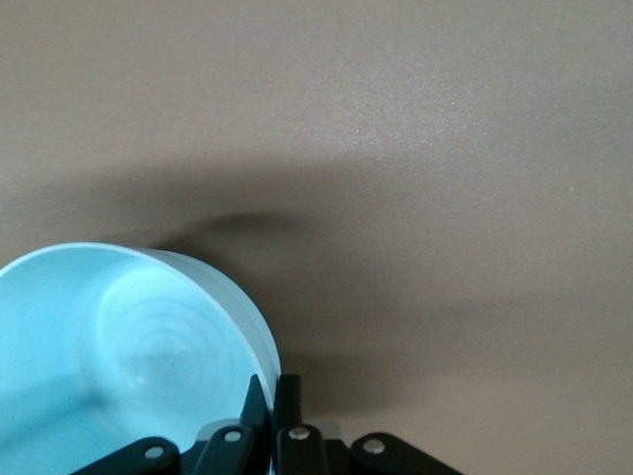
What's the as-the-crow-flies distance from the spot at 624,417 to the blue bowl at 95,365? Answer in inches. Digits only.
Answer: 9.0
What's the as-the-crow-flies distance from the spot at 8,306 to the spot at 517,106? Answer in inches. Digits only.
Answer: 7.8
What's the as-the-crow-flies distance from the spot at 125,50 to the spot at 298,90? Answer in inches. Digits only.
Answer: 2.7
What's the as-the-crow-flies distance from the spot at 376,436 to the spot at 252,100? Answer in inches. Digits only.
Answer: 5.0
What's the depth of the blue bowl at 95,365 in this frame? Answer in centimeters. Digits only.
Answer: 18.7
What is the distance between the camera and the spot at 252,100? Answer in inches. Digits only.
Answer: 6.8
